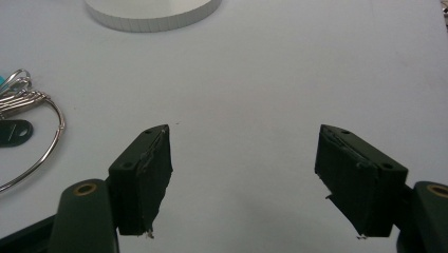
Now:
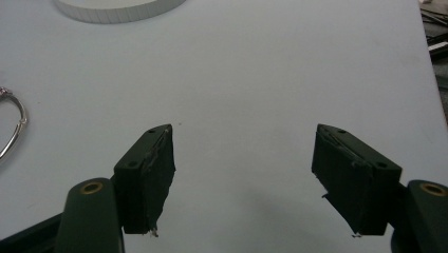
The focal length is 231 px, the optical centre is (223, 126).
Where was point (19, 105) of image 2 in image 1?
[57, 111]
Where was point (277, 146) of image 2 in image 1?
[307, 163]
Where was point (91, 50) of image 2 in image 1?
[123, 58]
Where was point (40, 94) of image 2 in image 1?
[76, 100]
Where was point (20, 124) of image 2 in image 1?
[59, 130]
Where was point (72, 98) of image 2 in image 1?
[106, 105]
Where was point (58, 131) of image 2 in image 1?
[94, 137]
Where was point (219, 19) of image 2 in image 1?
[246, 32]
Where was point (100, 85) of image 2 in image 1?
[133, 94]
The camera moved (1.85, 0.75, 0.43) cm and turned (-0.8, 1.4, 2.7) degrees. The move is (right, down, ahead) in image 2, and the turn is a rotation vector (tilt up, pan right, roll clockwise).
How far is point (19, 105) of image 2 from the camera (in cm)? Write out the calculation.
Same point in image 1: (57, 111)
Lens distortion: small
Corrected for the turn = (57, 111) rotated by (0.8, -1.4, -2.7) degrees = (48, 116)
Disparity in x = 48 − 19 = 29 px
Pixels from centre = 48 − 223 = -175 px
Depth = (focal length × move right − pixels from centre × move ahead) / disparity = (231 × 1.85 − (-175) × 0.43) / 29 = (427.35 − (-75.25)) / 29 = 502.6 / 29 = 17.3 cm
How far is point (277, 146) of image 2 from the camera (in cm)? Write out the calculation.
Same point in image 1: (307, 163)
Lens distortion: small
Corrected for the turn = (307, 163) rotated by (0.8, -1.4, -2.7) degrees = (302, 156)
Disparity in x = 302 − 277 = 25 px
Pixels from centre = 302 − 223 = 79 px
Depth = (focal length × move right − pixels from centre × move ahead) / disparity = (231 × 1.85 − 79 × 0.43) / 25 = (427.35 − 33.97) / 25 = 393.38 / 25 = 15.7 cm
